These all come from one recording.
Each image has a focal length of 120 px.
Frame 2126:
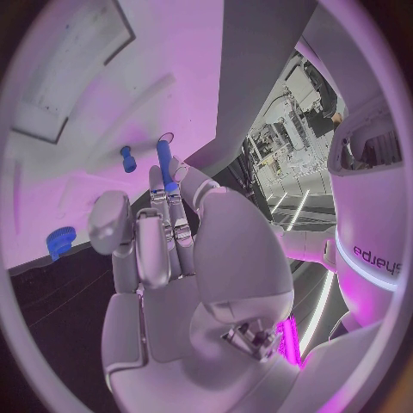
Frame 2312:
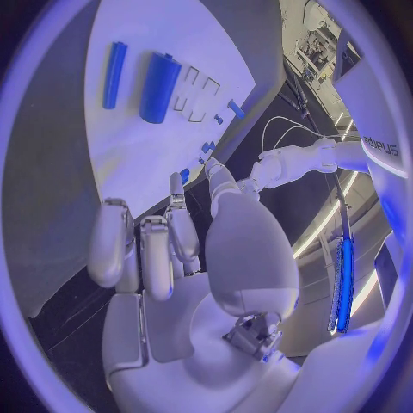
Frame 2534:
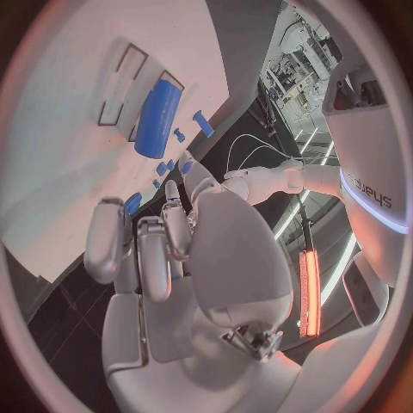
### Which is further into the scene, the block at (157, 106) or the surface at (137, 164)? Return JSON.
{"answer": "surface at (137, 164)"}

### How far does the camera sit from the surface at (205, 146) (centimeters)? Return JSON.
{"answer_cm": 51.7}

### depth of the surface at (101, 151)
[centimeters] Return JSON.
{"answer_cm": 9.1}

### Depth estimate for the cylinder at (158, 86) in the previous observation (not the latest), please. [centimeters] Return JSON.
{"answer_cm": 8.4}

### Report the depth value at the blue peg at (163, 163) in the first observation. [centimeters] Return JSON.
{"answer_cm": 12.6}

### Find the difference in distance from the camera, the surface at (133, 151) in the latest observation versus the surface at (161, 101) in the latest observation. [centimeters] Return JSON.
{"answer_cm": 5.9}

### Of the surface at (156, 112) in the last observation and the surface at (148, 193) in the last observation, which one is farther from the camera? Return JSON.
{"answer": "surface at (148, 193) in the last observation"}

